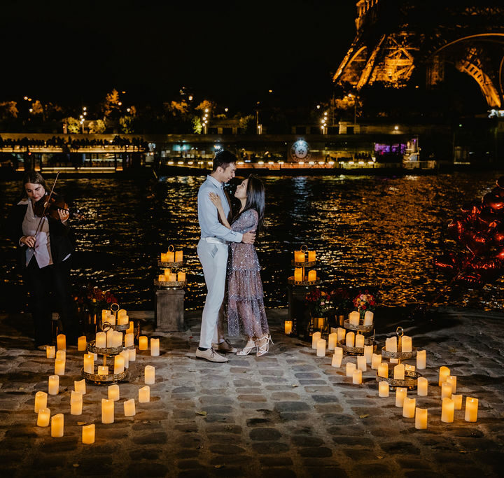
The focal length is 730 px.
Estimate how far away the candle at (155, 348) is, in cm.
806.2
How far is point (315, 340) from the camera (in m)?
8.391
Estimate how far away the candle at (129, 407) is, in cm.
621.1
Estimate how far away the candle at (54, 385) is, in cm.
674.6
